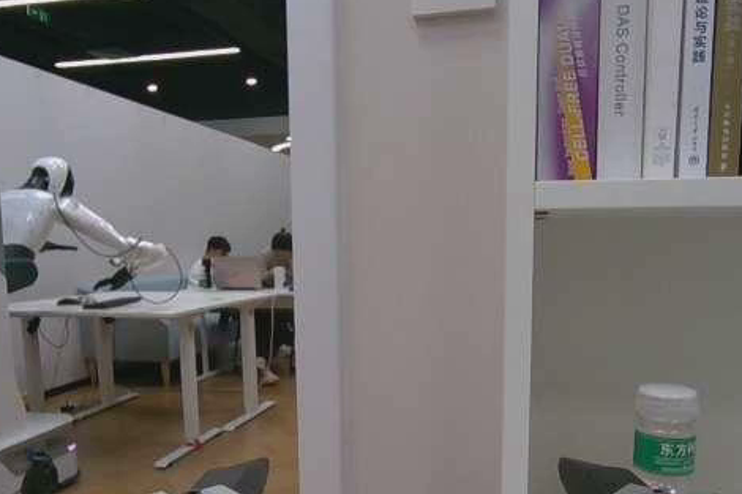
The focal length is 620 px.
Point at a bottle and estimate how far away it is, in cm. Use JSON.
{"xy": [667, 406], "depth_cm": 42.2}
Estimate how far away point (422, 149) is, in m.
0.665
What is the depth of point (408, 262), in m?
0.686
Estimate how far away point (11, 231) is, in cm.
253.3
